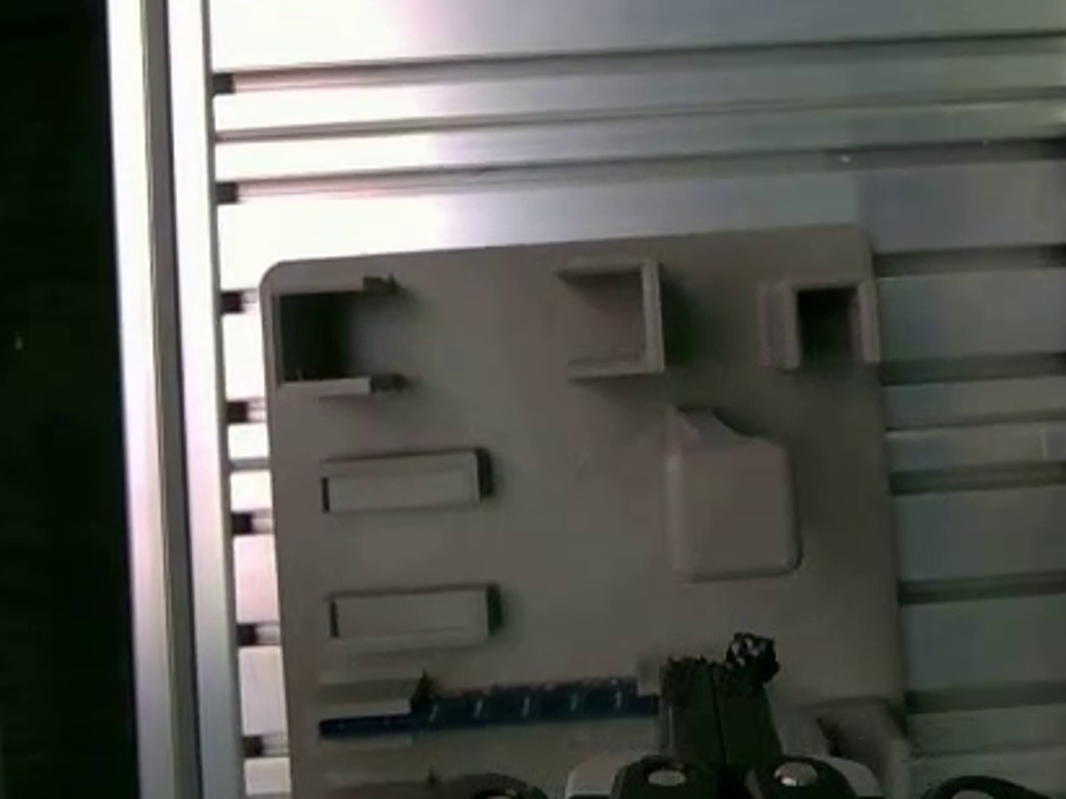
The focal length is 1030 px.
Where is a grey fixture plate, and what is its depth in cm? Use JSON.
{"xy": [577, 447], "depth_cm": 36.3}
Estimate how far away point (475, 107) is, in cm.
37.4
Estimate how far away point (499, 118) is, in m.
0.38
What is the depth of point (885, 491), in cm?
36.7
